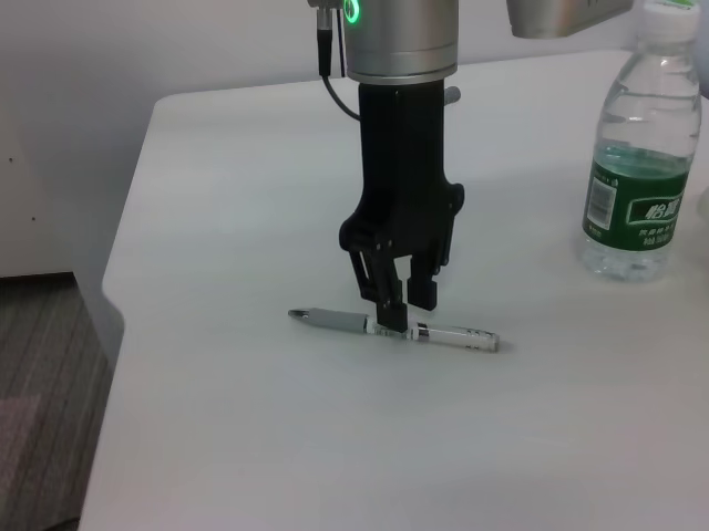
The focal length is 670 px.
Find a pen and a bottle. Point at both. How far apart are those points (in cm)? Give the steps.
Pen: at (469, 337), depth: about 41.5 cm
Bottle: at (650, 115), depth: about 40.3 cm
Difference in the image plane: about 17.1 cm
Depth difference = 41.5 - 40.3 = 1.2 cm
Distance = sqrt(difference in the image plane^2 + depth difference^2) = sqrt(17.1^2 + 1.2^2) = 17.1 cm
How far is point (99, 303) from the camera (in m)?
0.95
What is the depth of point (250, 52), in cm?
80.0
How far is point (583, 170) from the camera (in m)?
0.60
